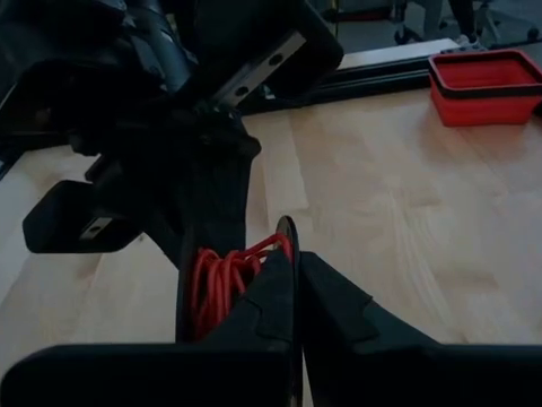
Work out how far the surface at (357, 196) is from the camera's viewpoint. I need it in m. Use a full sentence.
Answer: From the lens, the surface at (357, 196) is about 0.379 m away.
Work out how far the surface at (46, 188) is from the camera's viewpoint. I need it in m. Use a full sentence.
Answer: From the lens, the surface at (46, 188) is about 0.467 m away.
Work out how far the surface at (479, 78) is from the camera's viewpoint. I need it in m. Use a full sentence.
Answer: From the lens, the surface at (479, 78) is about 0.487 m away.
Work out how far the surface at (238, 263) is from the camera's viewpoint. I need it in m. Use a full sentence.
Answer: From the lens, the surface at (238, 263) is about 0.118 m away.
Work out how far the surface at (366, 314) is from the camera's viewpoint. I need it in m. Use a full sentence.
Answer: From the lens, the surface at (366, 314) is about 0.066 m away.
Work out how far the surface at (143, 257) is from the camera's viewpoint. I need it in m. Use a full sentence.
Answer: From the lens, the surface at (143, 257) is about 0.351 m away.
